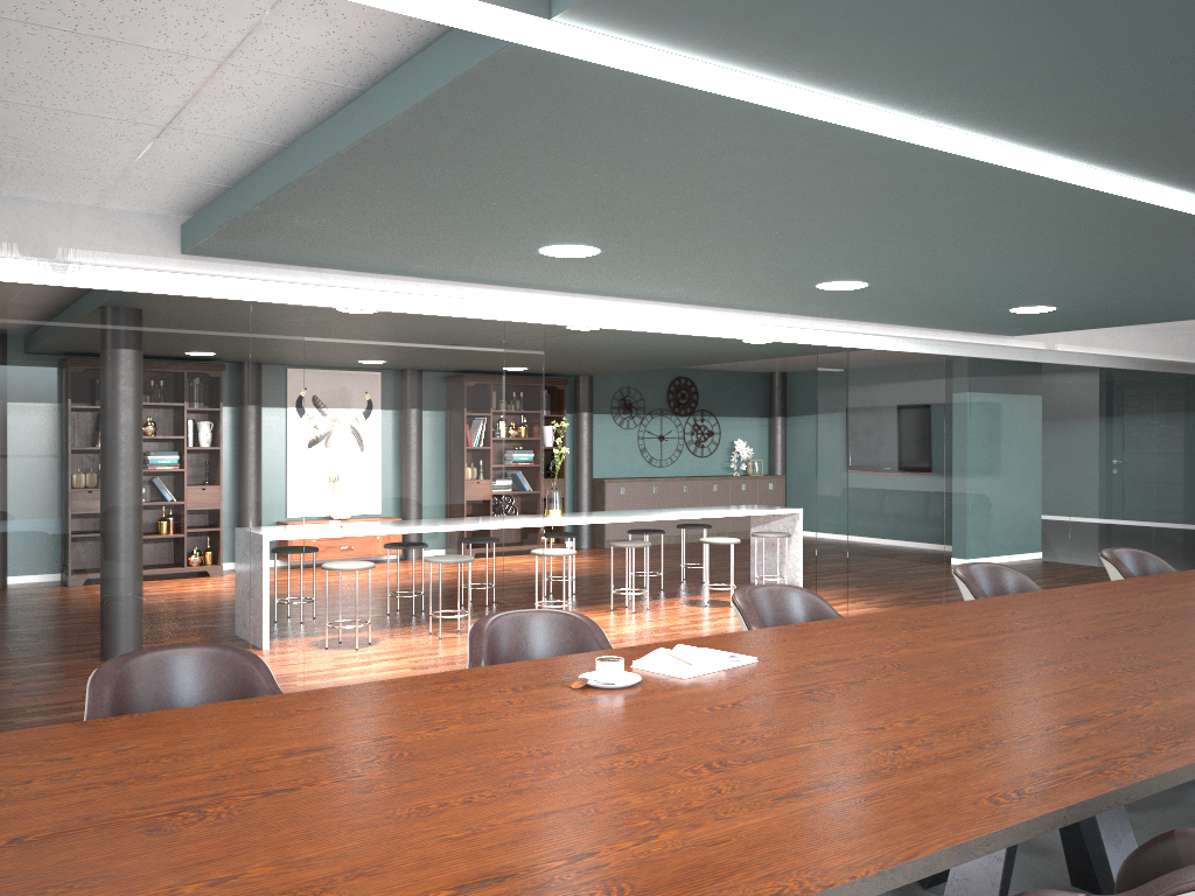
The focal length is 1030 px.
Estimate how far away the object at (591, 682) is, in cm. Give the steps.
Endpoints: (570, 684), (617, 683)
Actual span: about 10.9 cm
Apparent span = sqrt((617 - 570)^2 + (684 - 683)^2) = 47 px
Depth = focal length * actual span / apparent span = 1030 * 10.9 / 47 = 238.9 cm
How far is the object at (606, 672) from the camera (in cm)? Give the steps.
Endpoints: (578, 677), (641, 677)
Actual span: about 14.6 cm
Apparent span = 641 - 578 = 63 px
Depth = focal length * actual span / apparent span = 1030 * 14.6 / 63 = 238.7 cm
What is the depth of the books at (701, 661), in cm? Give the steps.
Endpoints: (632, 667), (757, 659)
Actual span: about 31.4 cm
Apparent span = sqrt((757 - 632)^2 + (667 - 659)^2) = 125 px
Depth = focal length * actual span / apparent span = 1030 * 31.4 / 125 = 258.7 cm
